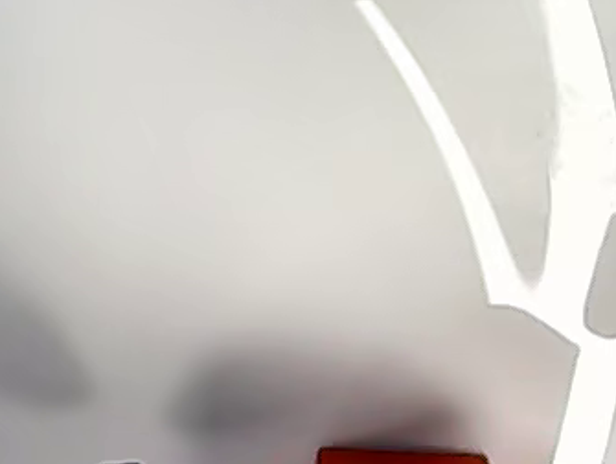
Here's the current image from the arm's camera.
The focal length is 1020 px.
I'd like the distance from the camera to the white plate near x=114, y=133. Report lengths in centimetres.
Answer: approximately 9.8 centimetres
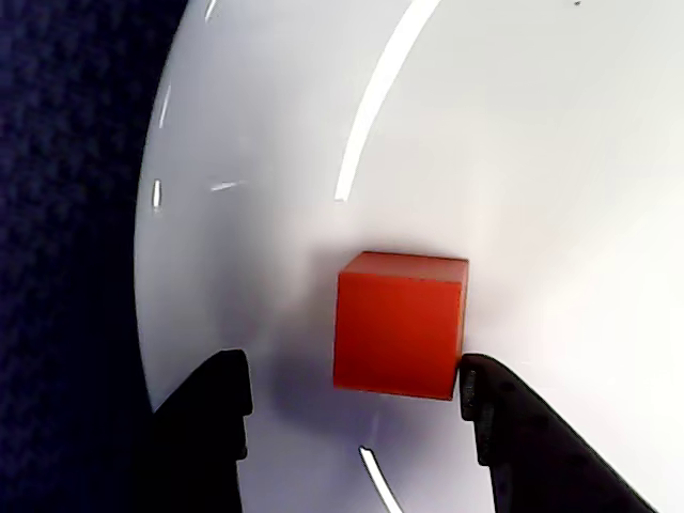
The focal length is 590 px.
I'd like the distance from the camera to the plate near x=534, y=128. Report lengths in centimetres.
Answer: approximately 11.2 centimetres
